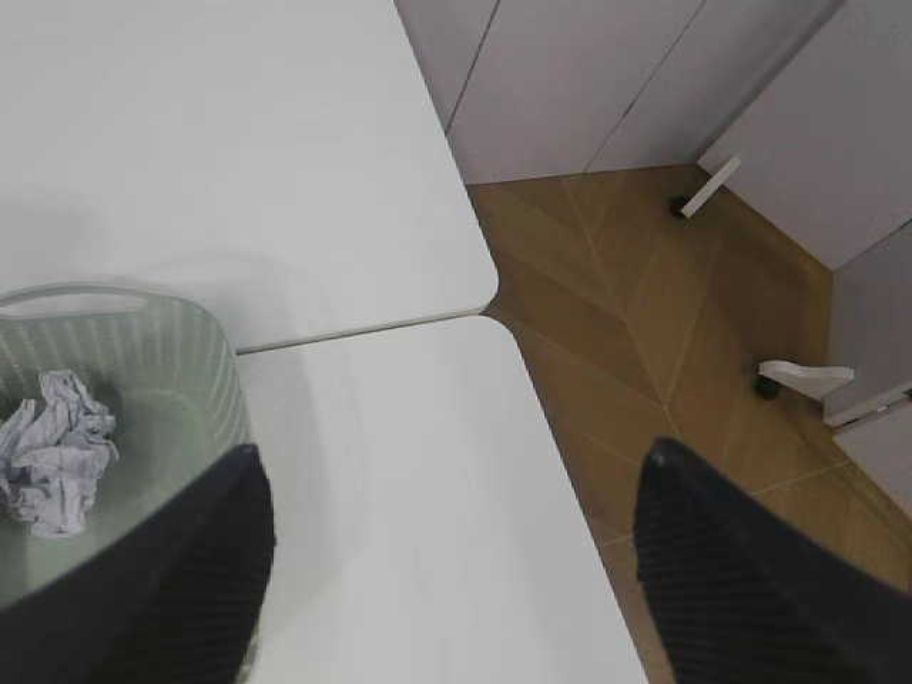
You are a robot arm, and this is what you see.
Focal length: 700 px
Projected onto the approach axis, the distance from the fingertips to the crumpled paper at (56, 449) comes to 0.20 meters.
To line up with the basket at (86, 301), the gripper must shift left.
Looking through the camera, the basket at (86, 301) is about 0.36 meters away.
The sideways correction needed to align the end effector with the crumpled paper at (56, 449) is 0.20 meters to the left.
